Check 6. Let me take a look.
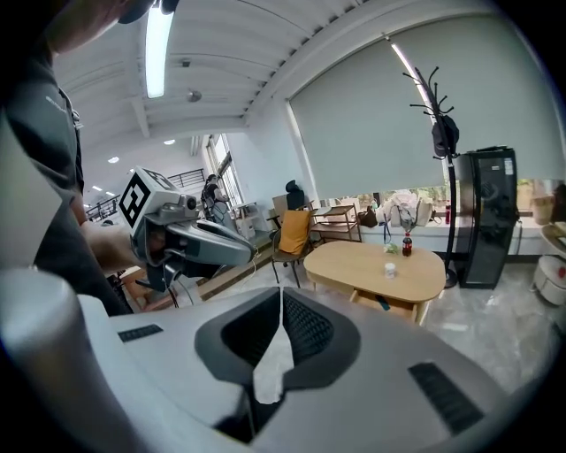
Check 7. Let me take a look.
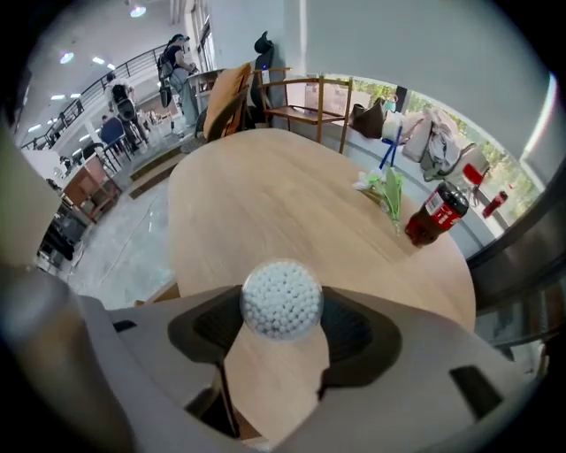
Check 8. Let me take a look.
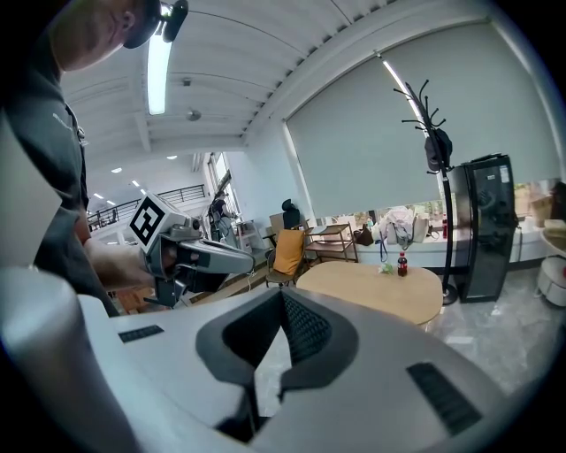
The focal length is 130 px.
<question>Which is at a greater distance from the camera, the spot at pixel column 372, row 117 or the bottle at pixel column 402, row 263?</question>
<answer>The spot at pixel column 372, row 117.</answer>
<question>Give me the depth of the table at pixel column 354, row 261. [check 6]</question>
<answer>0.9m.</answer>
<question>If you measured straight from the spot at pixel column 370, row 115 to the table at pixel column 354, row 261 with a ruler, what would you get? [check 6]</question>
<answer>1.6m.</answer>
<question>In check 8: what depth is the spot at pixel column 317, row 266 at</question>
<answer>1.2m.</answer>
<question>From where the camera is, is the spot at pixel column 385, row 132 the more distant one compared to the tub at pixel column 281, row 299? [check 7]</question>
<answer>Yes.</answer>
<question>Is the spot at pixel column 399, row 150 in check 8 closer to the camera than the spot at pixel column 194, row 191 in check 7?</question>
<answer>No.</answer>
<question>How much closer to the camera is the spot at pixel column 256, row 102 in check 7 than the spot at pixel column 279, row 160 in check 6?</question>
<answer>1.2m.</answer>
